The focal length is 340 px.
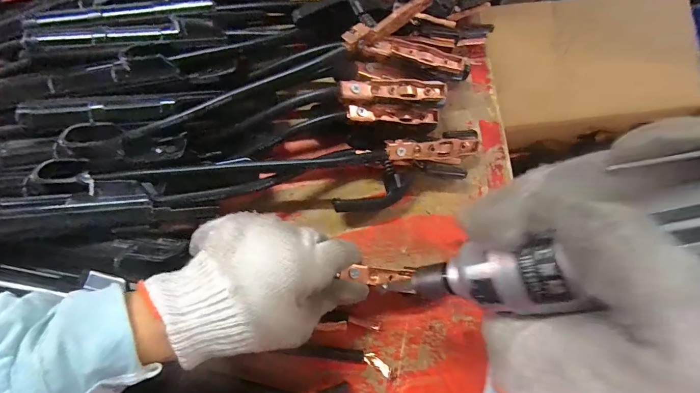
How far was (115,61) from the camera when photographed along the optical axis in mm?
267

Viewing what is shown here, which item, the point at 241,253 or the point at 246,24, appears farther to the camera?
the point at 246,24

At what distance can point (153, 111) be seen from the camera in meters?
0.272

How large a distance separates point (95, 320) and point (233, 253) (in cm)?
7.7

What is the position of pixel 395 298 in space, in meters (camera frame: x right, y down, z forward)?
(0.039, 0.087, 0.293)

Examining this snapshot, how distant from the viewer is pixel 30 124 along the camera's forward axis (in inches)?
10.40

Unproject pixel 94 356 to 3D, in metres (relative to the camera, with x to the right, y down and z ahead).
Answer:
(-0.128, 0.080, 0.170)

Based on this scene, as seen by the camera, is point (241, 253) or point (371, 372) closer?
point (241, 253)

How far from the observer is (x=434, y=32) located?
0.309 m

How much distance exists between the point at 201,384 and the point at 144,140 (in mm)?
194

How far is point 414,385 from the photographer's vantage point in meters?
0.278

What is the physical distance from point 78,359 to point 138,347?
26 millimetres

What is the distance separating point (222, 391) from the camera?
0.261 metres

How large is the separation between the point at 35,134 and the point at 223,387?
9.62 inches

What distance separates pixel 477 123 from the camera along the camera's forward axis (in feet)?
1.110

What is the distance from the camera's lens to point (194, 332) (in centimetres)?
19.0

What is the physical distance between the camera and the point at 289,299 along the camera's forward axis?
0.200 meters

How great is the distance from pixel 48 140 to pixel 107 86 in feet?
0.195

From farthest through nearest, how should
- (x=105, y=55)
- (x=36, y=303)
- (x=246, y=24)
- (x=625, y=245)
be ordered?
(x=246, y=24), (x=105, y=55), (x=36, y=303), (x=625, y=245)

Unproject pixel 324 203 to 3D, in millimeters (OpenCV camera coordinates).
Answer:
(-23, 7, 312)

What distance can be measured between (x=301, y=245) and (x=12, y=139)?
253 millimetres

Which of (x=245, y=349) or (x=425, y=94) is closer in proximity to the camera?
(x=245, y=349)

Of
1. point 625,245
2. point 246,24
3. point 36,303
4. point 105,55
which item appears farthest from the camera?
point 246,24
